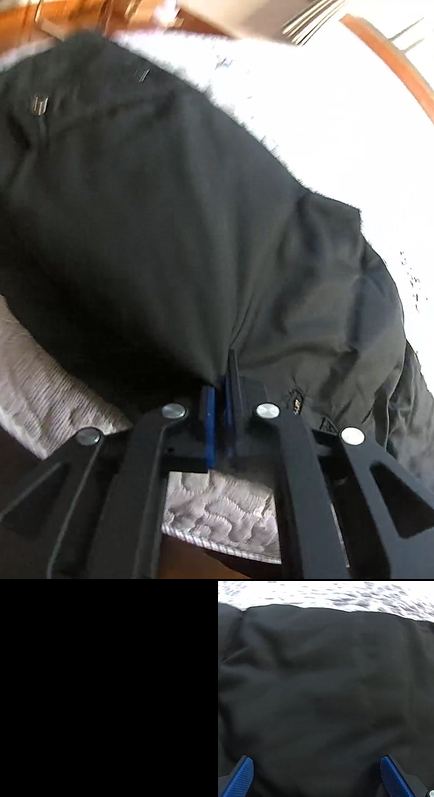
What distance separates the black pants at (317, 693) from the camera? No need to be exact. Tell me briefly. Roughly 6 inches.
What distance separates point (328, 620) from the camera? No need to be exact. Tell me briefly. Roughly 7 inches.
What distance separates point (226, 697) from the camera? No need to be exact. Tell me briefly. Roughly 6 inches.
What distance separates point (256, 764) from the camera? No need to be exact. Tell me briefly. Roughly 5 inches.
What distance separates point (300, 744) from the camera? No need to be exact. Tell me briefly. Roughly 5 inches.
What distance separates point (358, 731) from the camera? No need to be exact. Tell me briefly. Roughly 5 inches.
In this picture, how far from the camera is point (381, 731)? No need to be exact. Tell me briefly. 5 inches from the camera.
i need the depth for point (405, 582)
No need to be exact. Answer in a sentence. It's roughly 14 inches from the lens.
